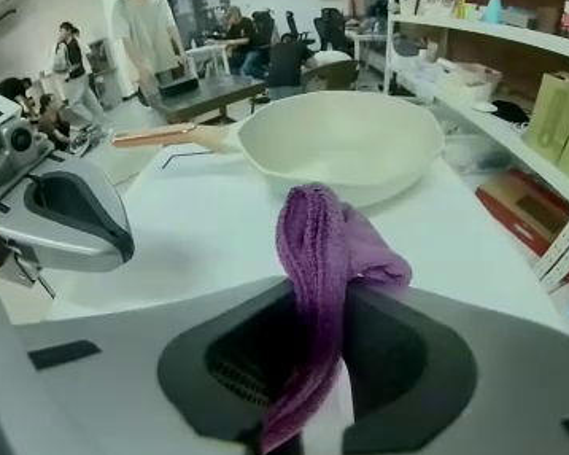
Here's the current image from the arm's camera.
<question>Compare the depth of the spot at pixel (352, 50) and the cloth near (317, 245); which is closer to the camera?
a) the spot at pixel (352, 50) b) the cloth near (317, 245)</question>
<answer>b</answer>
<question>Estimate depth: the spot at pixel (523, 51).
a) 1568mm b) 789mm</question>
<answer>b</answer>
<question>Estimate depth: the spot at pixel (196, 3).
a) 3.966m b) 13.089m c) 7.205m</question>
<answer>a</answer>
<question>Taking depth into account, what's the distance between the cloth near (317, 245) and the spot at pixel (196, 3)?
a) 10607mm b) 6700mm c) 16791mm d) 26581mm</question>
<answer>b</answer>
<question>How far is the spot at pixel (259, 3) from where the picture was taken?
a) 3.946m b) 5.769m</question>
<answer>a</answer>
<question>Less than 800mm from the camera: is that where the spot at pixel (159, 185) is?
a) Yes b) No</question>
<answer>a</answer>
